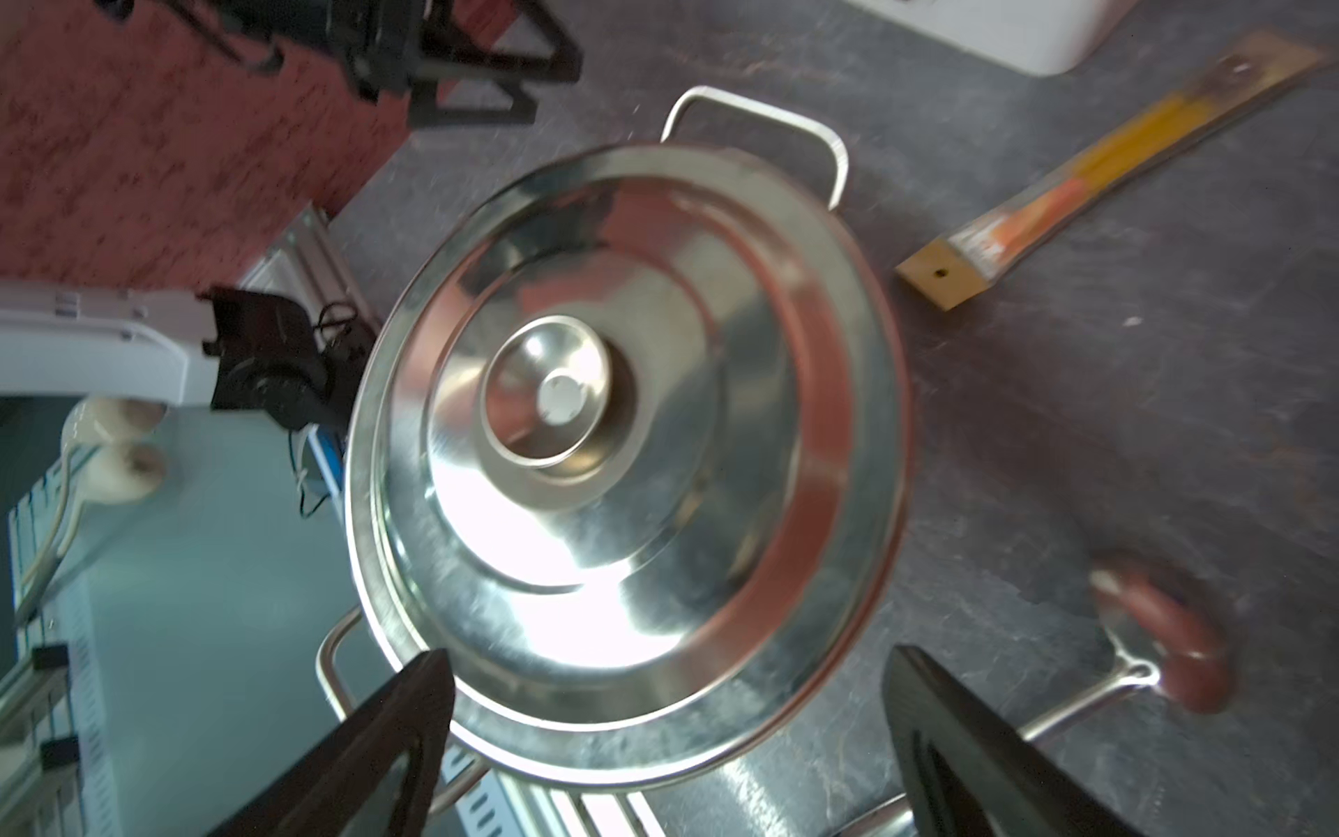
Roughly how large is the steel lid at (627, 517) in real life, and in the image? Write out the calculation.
Real span: about 25.5 cm
Edges: (627, 146), (627, 787)
Span in the image = 787 - 146 = 641 px
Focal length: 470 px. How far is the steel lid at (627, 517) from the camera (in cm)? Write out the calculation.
Distance from the camera = focal length * real span / span in the image = 470 * 25.5 / 641 = 18.7 cm
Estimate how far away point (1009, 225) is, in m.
0.313
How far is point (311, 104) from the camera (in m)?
0.532
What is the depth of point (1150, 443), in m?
0.275
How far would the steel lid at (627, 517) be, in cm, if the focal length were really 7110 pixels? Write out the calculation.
Distance from the camera = focal length * real span / span in the image = 7110 * 25.5 / 641 = 282.8 cm
